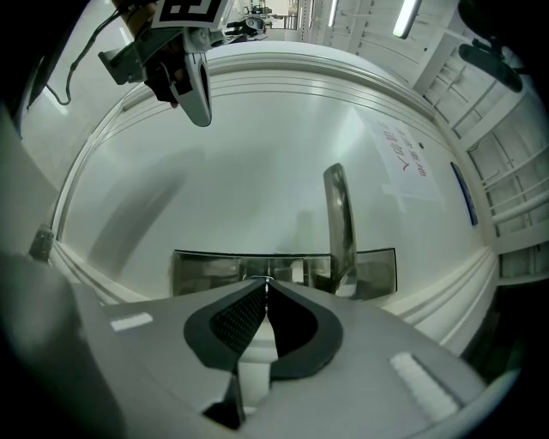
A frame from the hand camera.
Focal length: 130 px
Of the spot at column 364, row 300 and the spot at column 155, row 227, the one sitting further away is the spot at column 155, row 227.
Between the spot at column 234, row 162 and the spot at column 213, row 298, the one closer to the camera is the spot at column 213, row 298.
The scene depth at the spot at column 196, row 275 is 14.8 centimetres.
Measured point to point, the spot at column 234, row 272 and the spot at column 364, row 300 are 18.0 centimetres apart.
